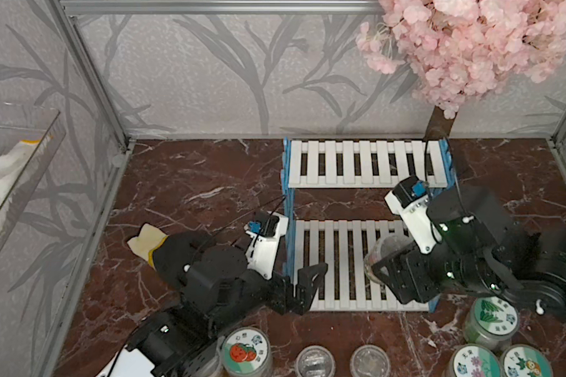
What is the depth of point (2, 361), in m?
0.814
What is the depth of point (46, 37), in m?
0.950
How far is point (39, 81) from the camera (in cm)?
92.9
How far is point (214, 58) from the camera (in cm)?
108.7
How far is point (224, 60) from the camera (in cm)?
109.2
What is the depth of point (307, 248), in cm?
99.7
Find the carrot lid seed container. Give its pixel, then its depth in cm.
(526, 371), 76.8 cm
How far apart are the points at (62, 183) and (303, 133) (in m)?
0.585
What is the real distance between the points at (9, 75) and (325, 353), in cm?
76.5
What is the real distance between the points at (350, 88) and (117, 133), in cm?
62.8
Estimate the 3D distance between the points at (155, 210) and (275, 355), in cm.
45.8
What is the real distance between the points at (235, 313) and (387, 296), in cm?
40.4
